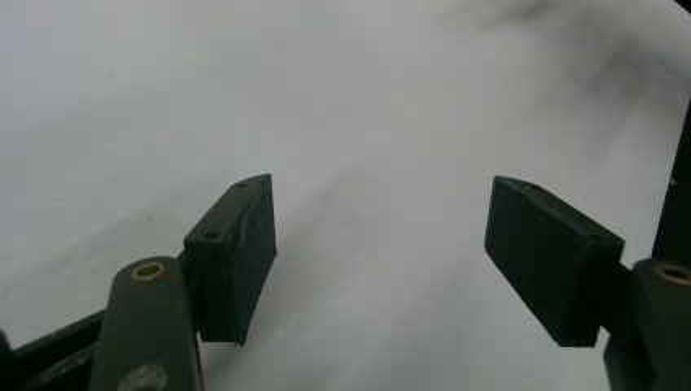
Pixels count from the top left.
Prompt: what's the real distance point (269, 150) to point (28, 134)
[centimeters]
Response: Roughly 8.3 cm in a straight line.

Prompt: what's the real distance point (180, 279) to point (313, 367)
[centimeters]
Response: Roughly 7.2 cm in a straight line.

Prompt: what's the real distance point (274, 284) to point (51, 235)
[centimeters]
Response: Roughly 7.3 cm in a straight line.

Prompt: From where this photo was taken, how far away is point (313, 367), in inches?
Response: Maybe 4.7 in.

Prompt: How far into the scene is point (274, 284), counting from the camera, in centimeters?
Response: About 12.8 cm from the camera.

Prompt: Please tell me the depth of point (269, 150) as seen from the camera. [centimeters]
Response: It's 15.1 cm away.

